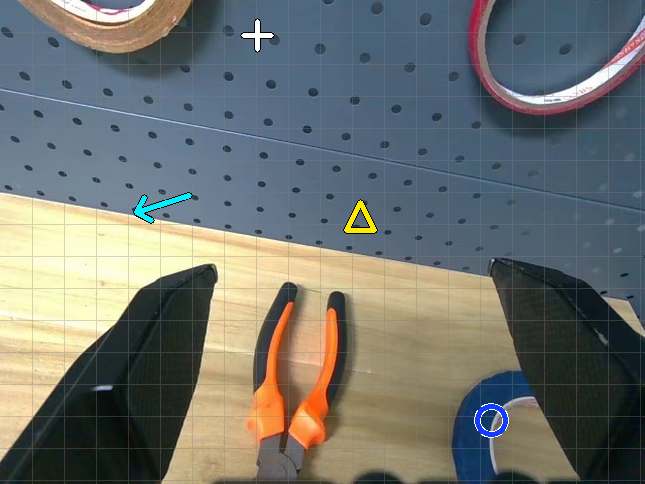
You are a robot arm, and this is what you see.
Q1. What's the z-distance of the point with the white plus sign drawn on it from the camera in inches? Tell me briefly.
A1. The depth is 8.2 in.

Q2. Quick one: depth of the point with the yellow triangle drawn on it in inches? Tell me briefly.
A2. It's 11.6 in away.

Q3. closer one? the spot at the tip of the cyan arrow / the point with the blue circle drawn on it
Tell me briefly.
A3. I'd say the point with the blue circle drawn on it.

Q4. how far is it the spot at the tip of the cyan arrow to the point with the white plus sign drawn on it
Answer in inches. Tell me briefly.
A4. It comes to 7.1 in.

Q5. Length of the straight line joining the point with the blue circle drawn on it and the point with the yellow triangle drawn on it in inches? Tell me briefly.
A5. 6.1 in or so.

